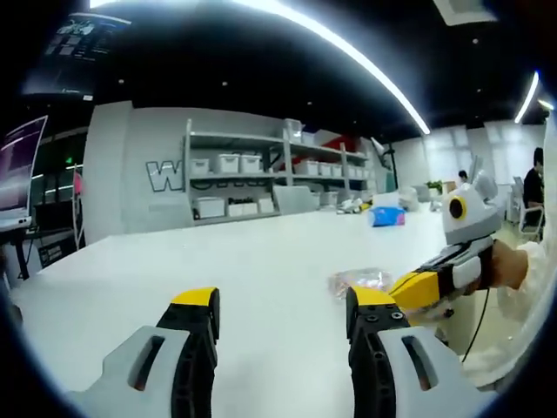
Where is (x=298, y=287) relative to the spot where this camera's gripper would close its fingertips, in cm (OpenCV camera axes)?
(2.7, 6.7, 12.9)

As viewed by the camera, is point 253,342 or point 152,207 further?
point 152,207

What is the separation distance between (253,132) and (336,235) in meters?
3.19

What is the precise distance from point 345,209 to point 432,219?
602 millimetres

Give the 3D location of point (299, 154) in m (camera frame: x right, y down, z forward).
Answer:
(0.349, -1.021, 3.429)

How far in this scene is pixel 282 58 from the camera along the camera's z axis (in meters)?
1.84

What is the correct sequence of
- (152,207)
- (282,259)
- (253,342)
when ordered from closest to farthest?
(253,342), (282,259), (152,207)

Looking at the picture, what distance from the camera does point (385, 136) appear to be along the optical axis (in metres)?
4.42

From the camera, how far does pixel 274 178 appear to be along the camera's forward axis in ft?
9.26

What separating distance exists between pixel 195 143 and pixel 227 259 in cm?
245.5

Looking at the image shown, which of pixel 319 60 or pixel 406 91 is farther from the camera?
pixel 406 91

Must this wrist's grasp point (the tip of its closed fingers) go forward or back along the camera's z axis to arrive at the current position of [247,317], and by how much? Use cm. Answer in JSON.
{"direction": "forward", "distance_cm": 5.7}

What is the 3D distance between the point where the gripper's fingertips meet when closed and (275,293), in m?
0.13

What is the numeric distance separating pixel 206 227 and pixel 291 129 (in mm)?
2527

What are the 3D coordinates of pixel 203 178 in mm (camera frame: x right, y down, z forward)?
(-1033, -382, 2266)

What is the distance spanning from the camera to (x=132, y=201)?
2073 mm

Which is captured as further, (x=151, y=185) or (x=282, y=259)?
(x=151, y=185)

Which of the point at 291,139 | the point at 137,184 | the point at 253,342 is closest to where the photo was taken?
the point at 253,342

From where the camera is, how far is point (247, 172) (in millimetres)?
2438

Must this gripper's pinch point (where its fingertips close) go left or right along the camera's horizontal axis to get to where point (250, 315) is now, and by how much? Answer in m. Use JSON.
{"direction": "left", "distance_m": 0.034}

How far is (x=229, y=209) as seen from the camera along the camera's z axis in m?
2.65

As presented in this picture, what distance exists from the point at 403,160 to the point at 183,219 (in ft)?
18.31

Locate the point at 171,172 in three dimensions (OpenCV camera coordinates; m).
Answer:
(-1.713, -0.543, 2.460)

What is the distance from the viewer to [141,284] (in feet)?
0.77

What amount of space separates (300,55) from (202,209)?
97.53 inches

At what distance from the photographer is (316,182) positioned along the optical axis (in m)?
3.71

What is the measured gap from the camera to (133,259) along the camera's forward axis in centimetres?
36.7
